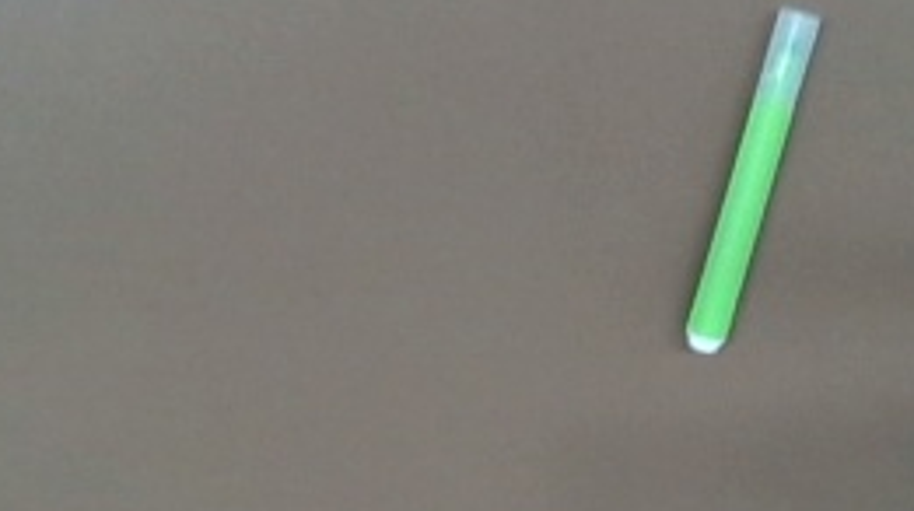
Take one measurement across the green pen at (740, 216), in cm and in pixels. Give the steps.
Actual size ≈ 13.3 cm
Endpoints: (700, 352), (801, 13)
Apparent size = √((801 - 700)² + (352 - 13)²) = 354 px
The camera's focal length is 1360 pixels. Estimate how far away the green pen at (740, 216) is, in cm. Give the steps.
Distance from the camera = focal length · actual size / apparent size = 1360 · 13.3 / 354 = 51.1 cm
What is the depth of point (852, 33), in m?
0.504
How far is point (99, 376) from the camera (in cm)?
54.2
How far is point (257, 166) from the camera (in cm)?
52.2
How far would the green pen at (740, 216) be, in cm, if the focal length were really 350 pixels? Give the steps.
Distance from the camera = focal length · actual size / apparent size = 350 · 13.3 / 354 = 13.1 cm
